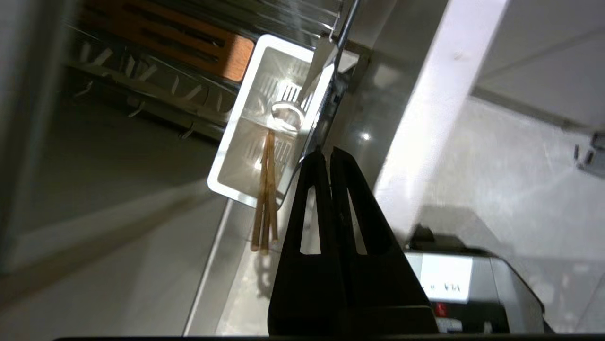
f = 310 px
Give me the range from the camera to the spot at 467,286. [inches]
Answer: 25 in
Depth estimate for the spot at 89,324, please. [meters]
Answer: 0.23 m
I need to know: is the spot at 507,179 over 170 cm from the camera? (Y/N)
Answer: N
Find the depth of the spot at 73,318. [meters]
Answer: 0.21 m
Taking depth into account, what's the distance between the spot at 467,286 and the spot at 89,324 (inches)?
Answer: 26 in
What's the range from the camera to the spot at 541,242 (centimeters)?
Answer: 85 cm
